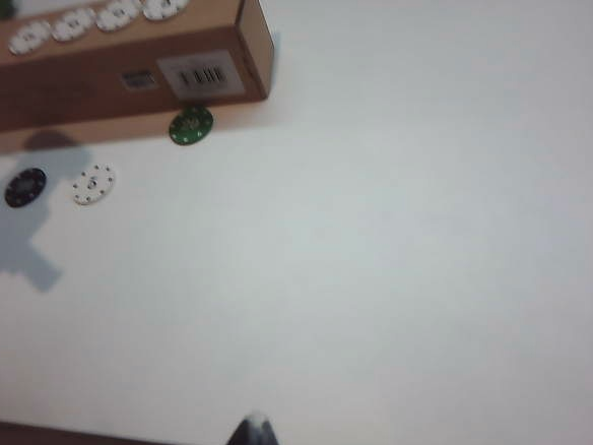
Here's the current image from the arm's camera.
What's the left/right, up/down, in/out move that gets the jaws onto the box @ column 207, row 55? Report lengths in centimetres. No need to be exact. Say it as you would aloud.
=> Left by six centimetres, then up by two centimetres, then forward by thirty centimetres
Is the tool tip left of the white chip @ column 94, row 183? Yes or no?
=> No
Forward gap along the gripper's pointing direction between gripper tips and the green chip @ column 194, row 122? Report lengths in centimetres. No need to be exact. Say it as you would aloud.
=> Thirty-one centimetres
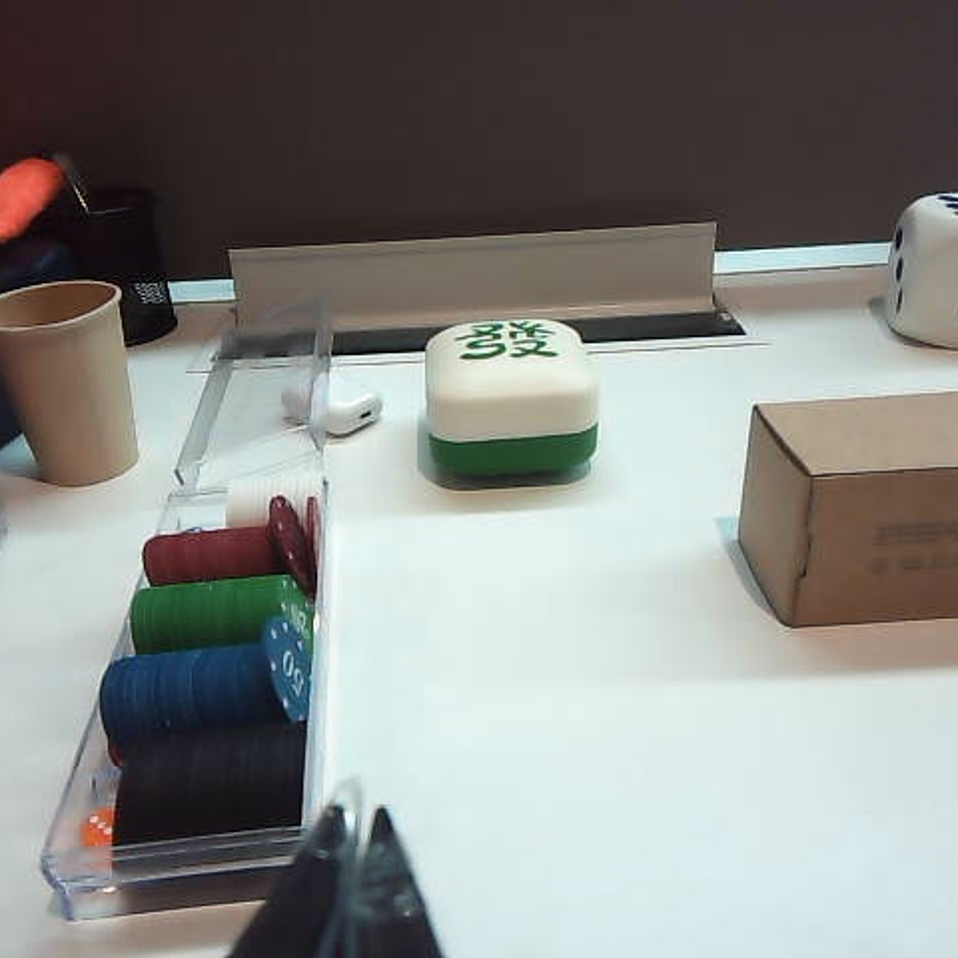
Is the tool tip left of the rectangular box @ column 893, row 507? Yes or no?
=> Yes
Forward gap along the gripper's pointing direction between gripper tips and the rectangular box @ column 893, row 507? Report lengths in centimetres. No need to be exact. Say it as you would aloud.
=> Twenty-two centimetres
